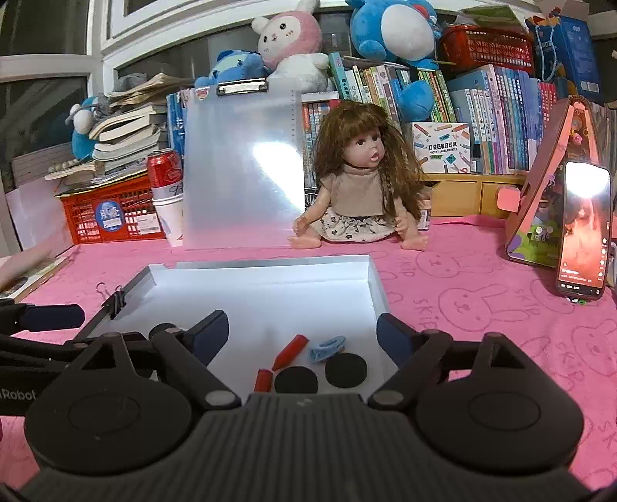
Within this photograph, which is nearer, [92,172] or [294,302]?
[294,302]

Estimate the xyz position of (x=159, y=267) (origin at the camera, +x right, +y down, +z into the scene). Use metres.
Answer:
(-0.200, 0.030, 0.358)

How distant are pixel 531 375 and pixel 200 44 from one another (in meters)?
0.905

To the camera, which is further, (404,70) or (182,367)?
(404,70)

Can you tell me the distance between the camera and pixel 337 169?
17.47 inches

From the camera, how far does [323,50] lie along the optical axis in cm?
54.3

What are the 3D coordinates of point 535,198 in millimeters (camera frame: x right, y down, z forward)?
(308, -63, 289)

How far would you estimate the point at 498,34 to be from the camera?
37.5cm

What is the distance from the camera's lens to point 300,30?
19.00 inches

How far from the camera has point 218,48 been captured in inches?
24.85

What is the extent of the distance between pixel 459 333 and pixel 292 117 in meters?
0.431

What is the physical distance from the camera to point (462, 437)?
39 mm

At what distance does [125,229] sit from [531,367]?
0.719 metres

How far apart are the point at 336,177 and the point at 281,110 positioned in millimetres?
168

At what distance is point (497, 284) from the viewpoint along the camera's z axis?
11.71 inches

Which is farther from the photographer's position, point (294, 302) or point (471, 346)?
point (294, 302)

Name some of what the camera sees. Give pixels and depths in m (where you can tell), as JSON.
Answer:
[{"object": "red can", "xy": [165, 170], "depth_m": 0.453}, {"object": "clipboard", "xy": [238, 170], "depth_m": 0.489}, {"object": "pink worktop", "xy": [482, 309], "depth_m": 0.263}, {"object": "light blue clip", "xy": [326, 348], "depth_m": 0.227}, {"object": "doll", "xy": [361, 185], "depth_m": 0.438}, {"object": "phone", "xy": [584, 232]}]

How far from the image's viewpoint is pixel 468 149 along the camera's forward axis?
1.504ft
